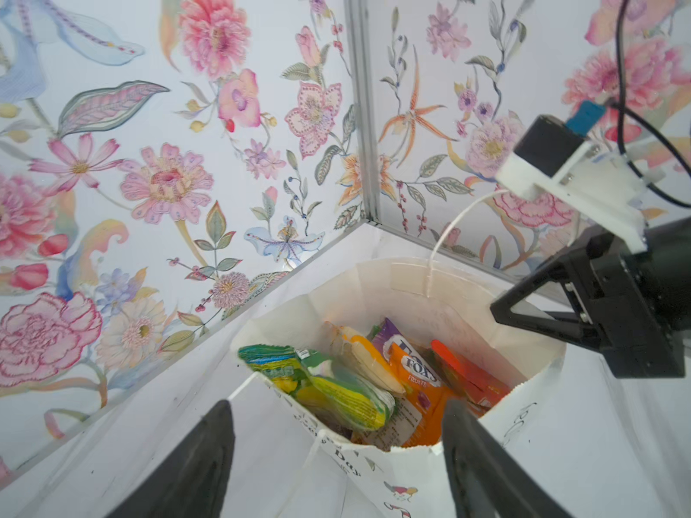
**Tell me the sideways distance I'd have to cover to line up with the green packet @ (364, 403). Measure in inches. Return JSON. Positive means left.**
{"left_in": -0.8}

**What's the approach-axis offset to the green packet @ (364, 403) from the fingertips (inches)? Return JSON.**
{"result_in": 3.0}

